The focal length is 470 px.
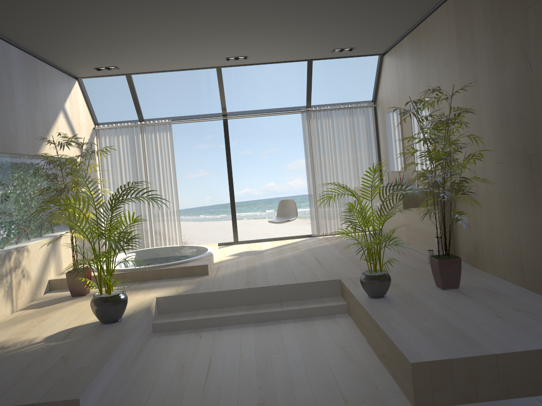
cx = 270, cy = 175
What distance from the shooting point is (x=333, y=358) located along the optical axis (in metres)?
3.43

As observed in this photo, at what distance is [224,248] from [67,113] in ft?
9.82

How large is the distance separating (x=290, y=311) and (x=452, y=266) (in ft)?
4.95

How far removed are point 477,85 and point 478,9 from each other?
67 cm

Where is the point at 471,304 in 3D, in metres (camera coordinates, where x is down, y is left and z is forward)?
(0.98, -1.52, 3.55)

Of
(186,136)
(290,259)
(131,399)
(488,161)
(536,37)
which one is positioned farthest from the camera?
(186,136)

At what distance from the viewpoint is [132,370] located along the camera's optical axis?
352 centimetres

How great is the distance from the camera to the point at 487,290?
387 cm

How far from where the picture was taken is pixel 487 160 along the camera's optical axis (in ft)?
14.0

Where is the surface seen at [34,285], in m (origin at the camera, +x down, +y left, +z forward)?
(1.19, 2.53, 5.01)

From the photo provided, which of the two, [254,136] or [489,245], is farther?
[254,136]

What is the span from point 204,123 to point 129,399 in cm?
1512

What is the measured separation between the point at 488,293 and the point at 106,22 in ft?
14.0

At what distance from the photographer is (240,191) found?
1789 cm

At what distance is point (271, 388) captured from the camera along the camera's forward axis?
304 cm

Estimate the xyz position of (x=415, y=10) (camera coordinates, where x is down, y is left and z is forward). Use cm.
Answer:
(-180, -158, 512)

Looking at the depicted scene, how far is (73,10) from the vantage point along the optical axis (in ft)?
14.0

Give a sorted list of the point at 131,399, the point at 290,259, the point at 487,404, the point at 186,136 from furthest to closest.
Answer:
1. the point at 186,136
2. the point at 290,259
3. the point at 131,399
4. the point at 487,404

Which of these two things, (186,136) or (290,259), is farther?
(186,136)

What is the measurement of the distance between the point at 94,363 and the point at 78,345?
44 cm

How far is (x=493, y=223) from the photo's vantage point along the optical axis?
425cm

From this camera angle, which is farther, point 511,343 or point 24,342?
point 24,342

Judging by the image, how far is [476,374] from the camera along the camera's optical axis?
264 centimetres
